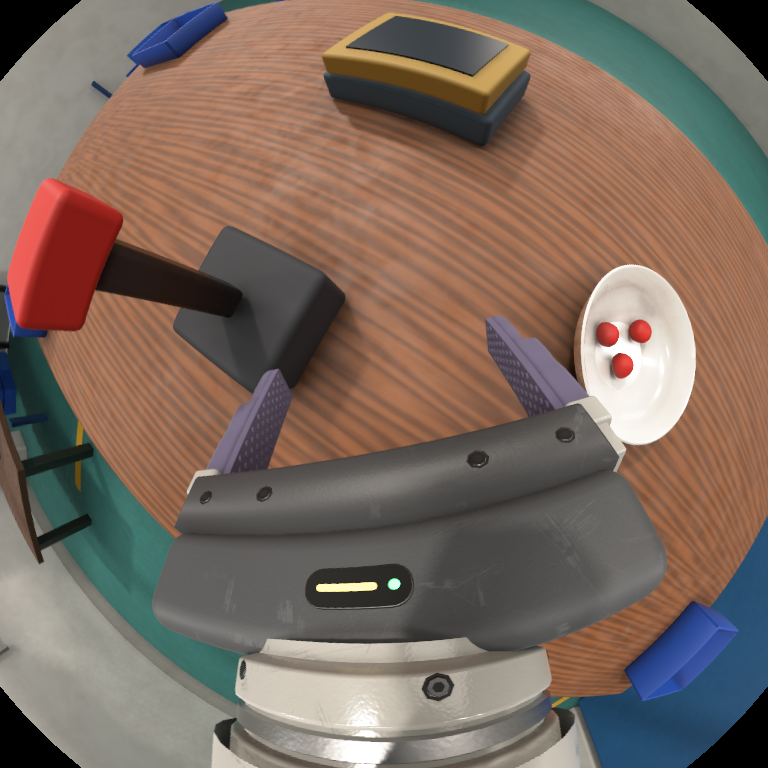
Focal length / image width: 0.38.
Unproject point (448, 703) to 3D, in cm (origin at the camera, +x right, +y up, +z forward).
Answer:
(0.8, -3.9, 2.0)

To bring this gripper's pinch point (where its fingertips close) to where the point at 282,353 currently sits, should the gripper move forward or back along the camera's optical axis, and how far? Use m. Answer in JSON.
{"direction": "forward", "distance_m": 0.060}

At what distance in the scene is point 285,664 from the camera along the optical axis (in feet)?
0.087

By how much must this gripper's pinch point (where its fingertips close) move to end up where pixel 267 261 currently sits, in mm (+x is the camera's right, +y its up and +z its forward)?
(-90, 82, 51)

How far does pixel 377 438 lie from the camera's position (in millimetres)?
280

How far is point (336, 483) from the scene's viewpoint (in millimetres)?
63

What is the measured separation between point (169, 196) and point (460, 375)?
47.2cm

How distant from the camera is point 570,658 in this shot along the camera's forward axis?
0.900 ft

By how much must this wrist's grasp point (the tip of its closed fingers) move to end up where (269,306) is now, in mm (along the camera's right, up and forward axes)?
(-85, 45, 53)

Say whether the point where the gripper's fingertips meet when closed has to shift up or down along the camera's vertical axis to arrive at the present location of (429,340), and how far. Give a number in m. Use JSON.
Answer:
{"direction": "up", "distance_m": 0.027}

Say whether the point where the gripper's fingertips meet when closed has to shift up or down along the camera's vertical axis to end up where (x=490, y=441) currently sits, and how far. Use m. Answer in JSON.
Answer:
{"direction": "down", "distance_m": 0.026}

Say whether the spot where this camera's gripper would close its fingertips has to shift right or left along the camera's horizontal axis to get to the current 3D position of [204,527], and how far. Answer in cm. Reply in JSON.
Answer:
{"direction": "left", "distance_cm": 4.4}

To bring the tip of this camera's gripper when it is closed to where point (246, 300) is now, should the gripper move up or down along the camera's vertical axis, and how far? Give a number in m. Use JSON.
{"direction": "up", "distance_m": 0.052}

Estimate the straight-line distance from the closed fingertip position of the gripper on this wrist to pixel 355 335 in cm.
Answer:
13.0

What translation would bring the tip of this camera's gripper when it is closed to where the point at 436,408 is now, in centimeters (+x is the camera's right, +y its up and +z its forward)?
(5.0, -3.6, 12.0)

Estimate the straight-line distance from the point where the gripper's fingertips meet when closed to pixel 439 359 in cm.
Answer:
12.8

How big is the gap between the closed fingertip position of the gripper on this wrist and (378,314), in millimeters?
131

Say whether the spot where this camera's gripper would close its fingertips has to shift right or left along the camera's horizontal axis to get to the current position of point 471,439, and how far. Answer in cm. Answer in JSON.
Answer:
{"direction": "right", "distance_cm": 2.0}

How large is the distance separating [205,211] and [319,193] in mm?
161

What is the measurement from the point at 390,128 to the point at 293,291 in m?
0.250
